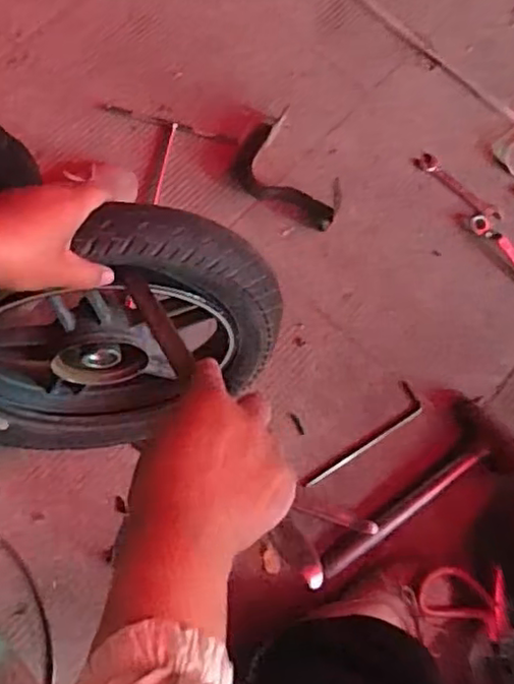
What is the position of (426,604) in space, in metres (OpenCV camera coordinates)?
(0.181, 0.279, 0.737)

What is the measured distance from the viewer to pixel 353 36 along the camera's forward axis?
3.187 feet

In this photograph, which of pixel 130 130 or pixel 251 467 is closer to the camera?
pixel 251 467

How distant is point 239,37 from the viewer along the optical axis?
94.0 centimetres

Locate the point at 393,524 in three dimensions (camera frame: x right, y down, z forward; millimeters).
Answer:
(155, 207, 778)

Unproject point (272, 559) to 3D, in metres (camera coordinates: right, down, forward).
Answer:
(0.016, 0.246, 0.771)

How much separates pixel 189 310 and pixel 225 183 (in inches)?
12.29

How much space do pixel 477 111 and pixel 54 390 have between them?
717 mm

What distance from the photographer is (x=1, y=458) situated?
767 millimetres

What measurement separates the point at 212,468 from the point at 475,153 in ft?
2.49

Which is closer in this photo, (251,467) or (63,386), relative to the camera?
(251,467)

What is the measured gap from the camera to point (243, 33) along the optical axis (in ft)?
3.09

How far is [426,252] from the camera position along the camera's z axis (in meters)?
0.90

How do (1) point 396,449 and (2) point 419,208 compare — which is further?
(2) point 419,208

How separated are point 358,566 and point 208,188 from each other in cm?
50.3

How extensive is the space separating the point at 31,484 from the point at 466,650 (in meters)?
0.52

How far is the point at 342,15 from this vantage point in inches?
38.60

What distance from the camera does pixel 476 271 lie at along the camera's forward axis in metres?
0.90

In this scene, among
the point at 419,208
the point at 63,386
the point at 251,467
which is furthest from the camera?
the point at 419,208

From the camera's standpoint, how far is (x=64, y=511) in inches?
29.71

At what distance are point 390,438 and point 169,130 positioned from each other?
499 mm

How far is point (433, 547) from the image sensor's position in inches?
31.60

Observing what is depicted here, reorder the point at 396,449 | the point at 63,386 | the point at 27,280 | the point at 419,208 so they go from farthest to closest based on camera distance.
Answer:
the point at 419,208
the point at 396,449
the point at 63,386
the point at 27,280
